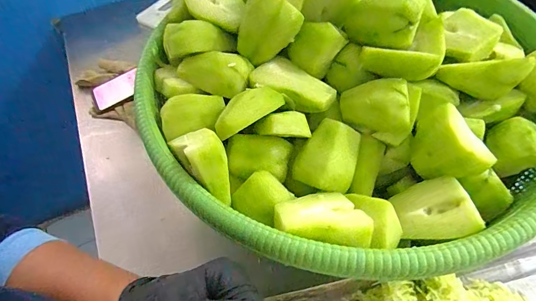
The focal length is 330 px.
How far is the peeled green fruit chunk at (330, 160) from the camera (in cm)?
34.1
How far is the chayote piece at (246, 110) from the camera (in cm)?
34.0
